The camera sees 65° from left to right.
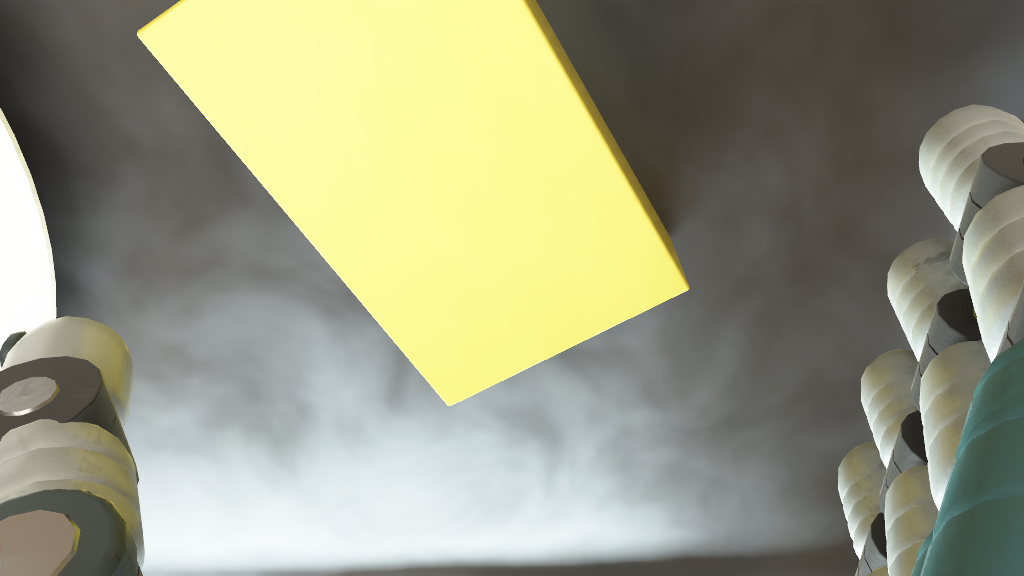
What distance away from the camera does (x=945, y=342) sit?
0.113 m

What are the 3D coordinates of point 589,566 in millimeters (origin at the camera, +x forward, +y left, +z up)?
(327, -31, -113)

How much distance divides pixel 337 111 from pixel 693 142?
3.99 inches

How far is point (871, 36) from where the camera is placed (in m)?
0.217

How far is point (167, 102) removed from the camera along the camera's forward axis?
0.223 m

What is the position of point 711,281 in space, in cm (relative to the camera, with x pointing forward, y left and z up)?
(25.6, -6.3, 0.2)

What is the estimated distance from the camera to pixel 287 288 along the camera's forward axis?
10.05 inches

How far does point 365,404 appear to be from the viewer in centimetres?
28.1

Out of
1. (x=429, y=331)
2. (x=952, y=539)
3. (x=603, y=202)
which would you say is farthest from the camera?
(x=429, y=331)

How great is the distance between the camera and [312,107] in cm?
19.3

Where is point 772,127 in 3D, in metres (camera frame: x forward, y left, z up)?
(0.230, -0.074, 0.046)

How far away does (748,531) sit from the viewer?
1.042ft

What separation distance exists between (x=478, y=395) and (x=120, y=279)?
12.1 cm

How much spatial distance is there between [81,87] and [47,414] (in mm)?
138

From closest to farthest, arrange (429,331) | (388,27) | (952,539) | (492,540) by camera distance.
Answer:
(952,539)
(388,27)
(429,331)
(492,540)

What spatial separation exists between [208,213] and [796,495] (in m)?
0.233

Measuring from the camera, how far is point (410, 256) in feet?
0.707

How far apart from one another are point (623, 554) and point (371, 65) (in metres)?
0.222

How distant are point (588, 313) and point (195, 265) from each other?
123mm

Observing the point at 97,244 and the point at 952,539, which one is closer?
the point at 952,539

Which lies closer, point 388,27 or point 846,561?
point 388,27

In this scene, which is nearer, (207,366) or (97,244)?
(97,244)

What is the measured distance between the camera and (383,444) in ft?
0.953
